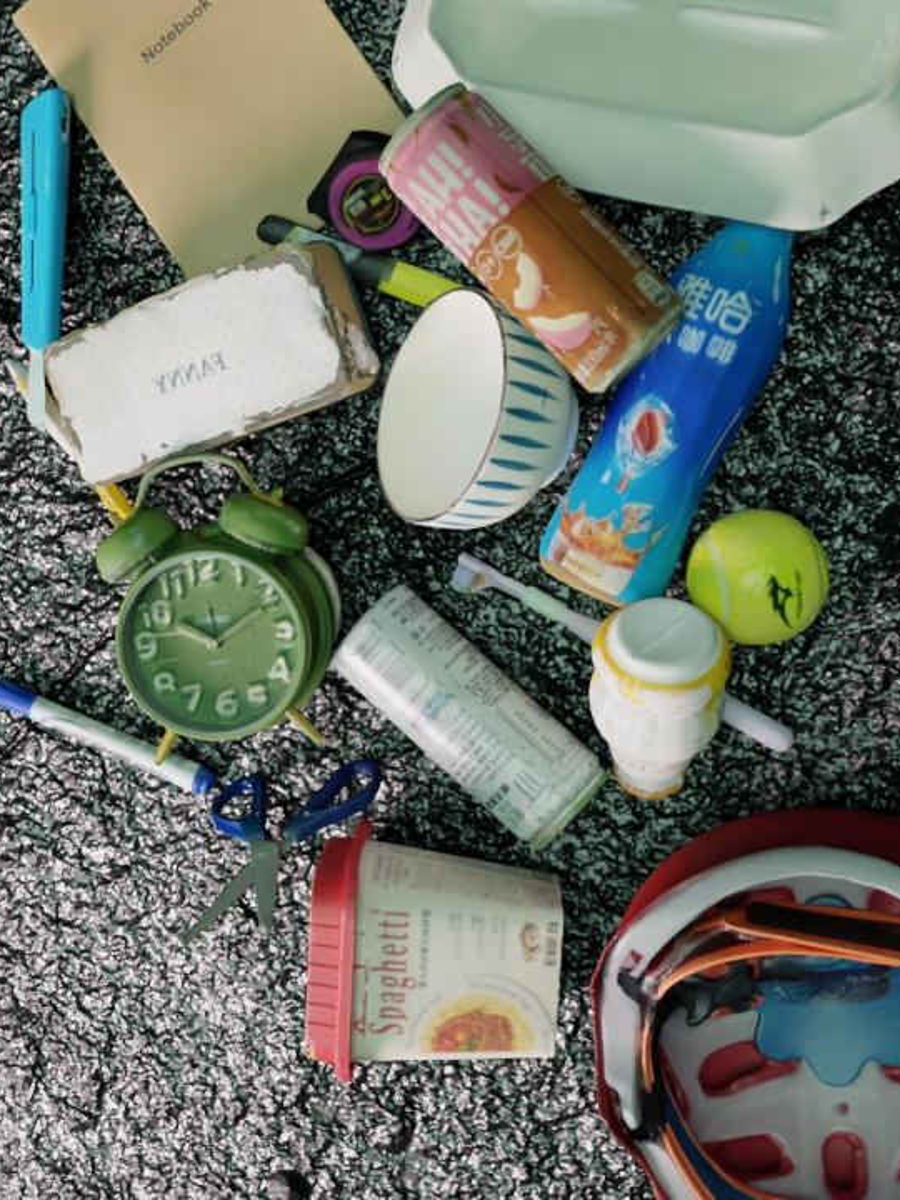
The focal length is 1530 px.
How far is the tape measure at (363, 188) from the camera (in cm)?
77.9
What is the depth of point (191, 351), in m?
0.781
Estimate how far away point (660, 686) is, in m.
0.704
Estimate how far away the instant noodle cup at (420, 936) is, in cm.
78.7
